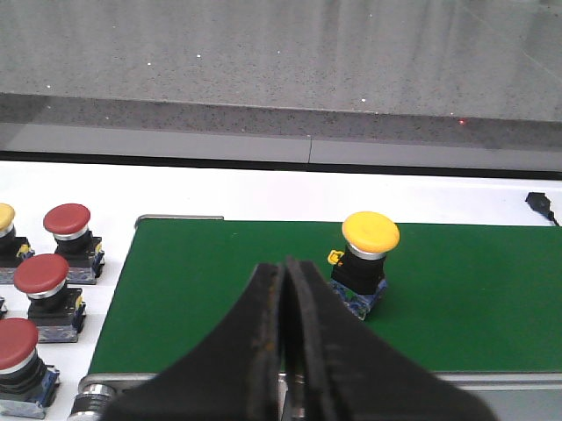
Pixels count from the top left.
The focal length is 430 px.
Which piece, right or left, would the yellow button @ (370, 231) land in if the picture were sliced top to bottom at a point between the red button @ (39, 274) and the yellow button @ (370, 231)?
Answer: Right.
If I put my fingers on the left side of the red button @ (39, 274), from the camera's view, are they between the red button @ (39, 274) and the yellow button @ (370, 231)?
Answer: No.
